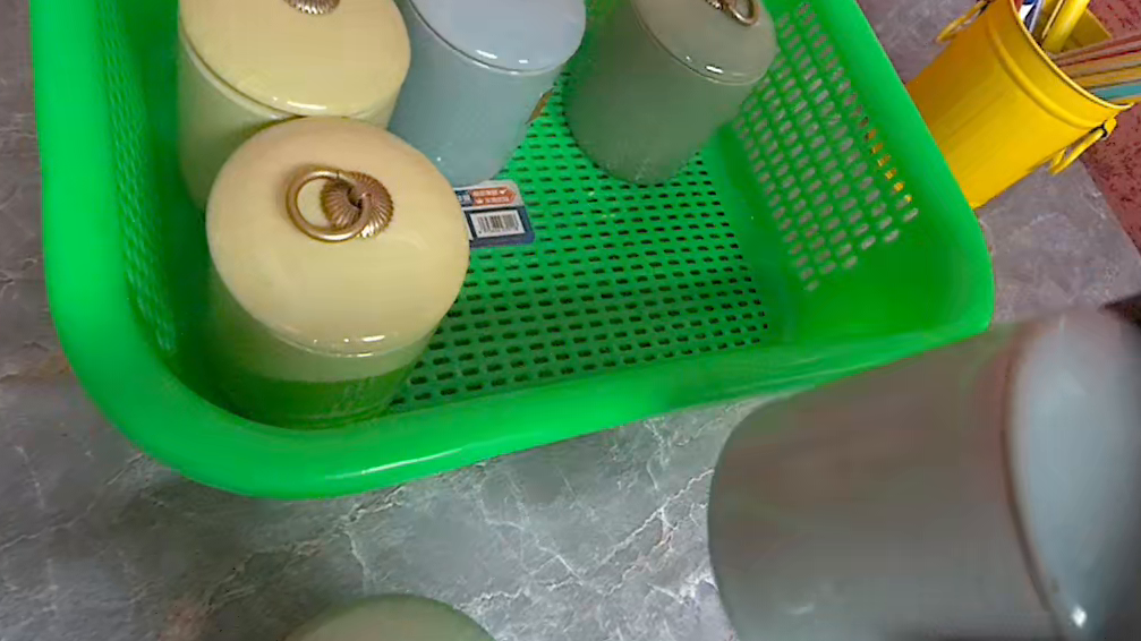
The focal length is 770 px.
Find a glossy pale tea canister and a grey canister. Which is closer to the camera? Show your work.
Glossy pale tea canister: at (294, 45), depth ≈ 25.2 cm
Grey canister: at (679, 54), depth ≈ 34.6 cm
Compare the depths: 25.2 < 34.6
Answer: glossy pale tea canister
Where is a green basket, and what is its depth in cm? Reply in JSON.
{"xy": [800, 263], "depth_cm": 41.8}
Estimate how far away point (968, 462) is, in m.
0.140
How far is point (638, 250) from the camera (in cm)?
39.9
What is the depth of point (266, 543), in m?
0.275
